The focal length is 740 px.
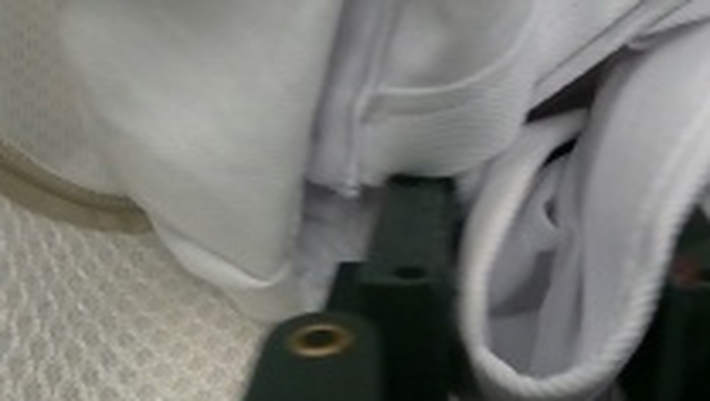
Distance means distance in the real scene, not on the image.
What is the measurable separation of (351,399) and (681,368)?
36 millimetres

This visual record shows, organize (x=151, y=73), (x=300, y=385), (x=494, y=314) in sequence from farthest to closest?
1. (x=151, y=73)
2. (x=494, y=314)
3. (x=300, y=385)

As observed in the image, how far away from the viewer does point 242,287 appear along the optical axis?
0.398 feet

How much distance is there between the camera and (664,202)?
0.081m

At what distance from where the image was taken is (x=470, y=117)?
92 mm

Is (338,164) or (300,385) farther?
(338,164)

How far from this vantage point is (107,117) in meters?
0.132

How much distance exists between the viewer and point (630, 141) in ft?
0.286

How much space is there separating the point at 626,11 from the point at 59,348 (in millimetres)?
105

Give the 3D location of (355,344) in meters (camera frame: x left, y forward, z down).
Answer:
(0.000, 0.071, 0.014)

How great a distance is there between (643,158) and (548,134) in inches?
0.63

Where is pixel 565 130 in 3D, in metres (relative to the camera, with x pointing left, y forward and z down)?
(-0.029, 0.099, -0.010)

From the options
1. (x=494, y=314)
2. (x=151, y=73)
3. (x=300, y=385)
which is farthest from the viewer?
(x=151, y=73)

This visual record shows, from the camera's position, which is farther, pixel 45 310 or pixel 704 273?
pixel 45 310

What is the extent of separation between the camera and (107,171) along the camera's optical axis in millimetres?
151

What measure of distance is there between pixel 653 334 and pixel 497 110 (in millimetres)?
33

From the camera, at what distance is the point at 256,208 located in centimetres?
12.4

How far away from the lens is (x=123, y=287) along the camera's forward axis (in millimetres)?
137

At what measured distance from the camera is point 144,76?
0.421 ft

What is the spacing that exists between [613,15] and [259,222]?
0.216 feet

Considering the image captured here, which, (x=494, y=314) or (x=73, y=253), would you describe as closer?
(x=494, y=314)

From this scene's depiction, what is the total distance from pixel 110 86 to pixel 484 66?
0.070m

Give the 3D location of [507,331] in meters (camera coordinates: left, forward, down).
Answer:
(-0.020, 0.093, 0.017)
